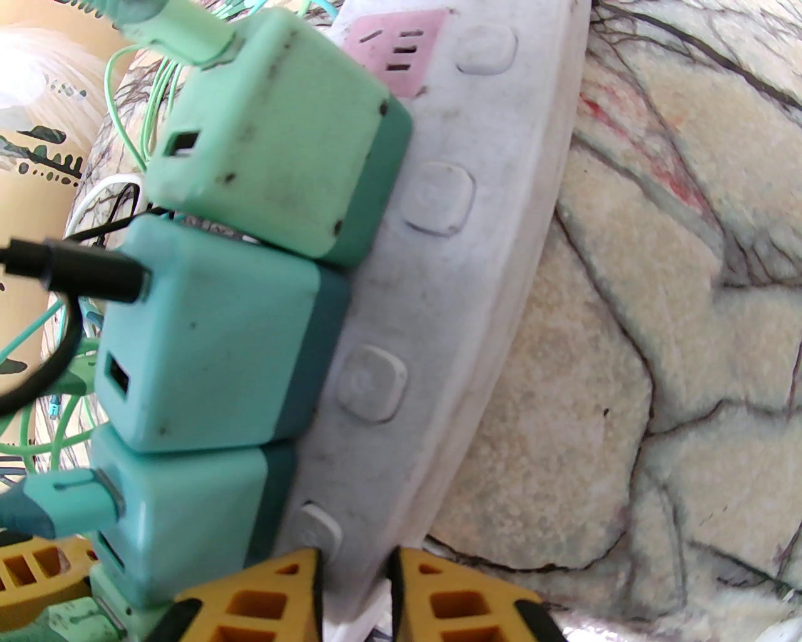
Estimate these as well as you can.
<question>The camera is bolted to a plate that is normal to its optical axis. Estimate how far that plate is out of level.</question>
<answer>29°</answer>
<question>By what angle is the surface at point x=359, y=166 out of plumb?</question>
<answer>5°</answer>
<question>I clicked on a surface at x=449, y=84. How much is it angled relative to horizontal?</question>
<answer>2°</answer>
